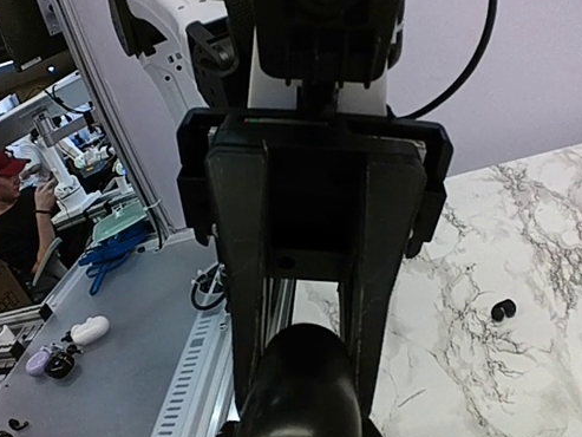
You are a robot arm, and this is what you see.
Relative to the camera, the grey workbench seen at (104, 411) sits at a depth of 41.9 cm.
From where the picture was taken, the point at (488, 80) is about 63.1 cm away.
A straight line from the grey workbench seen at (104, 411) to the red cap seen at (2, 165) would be 153.5 cm long.
